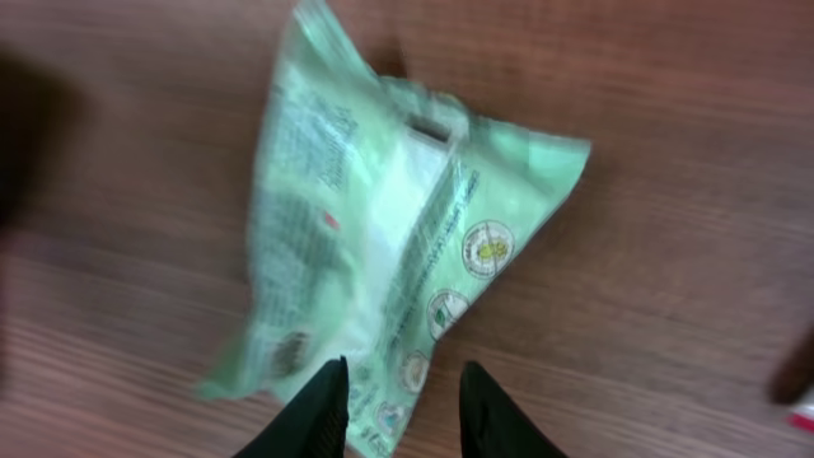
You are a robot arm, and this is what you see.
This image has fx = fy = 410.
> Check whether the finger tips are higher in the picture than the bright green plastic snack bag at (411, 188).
No.
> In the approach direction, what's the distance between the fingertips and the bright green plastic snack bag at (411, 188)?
2.6 centimetres.
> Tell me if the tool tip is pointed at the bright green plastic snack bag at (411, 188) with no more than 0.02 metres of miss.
No.
